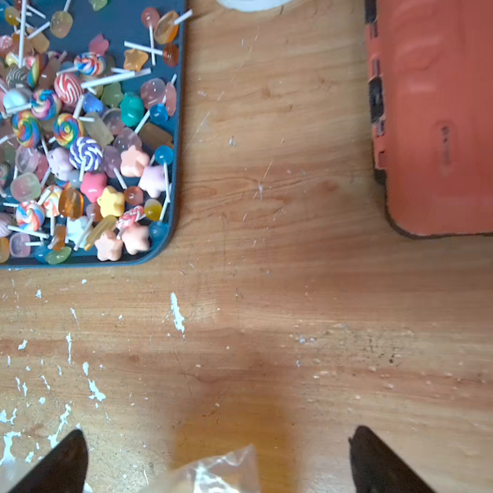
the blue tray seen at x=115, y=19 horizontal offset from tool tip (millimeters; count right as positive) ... -100
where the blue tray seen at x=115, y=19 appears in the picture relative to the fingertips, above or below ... above
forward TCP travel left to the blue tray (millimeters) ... 286
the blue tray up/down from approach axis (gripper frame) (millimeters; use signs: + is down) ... -152
